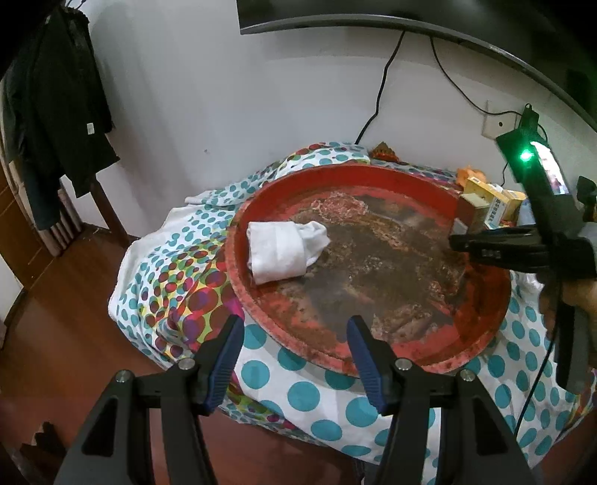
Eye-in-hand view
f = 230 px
1. distance from camera to the spot at pixel [366, 348] (centimeters)? Number only.
8.6
2. The spot at pixel [291, 374] or the spot at pixel [273, 313], farther from camera?
spot at pixel [273, 313]
3. Using depth, how far is the spot at pixel [117, 306] from the spot at pixel [273, 313] (centimeters)? Number only.
41.3
4. Which sits further from the lens, the spot at pixel [147, 286] or the spot at pixel [342, 214]?
spot at pixel [147, 286]
5. What depth does the camera see the spot at pixel [117, 306] at (centimeters)? Number only.
38.3
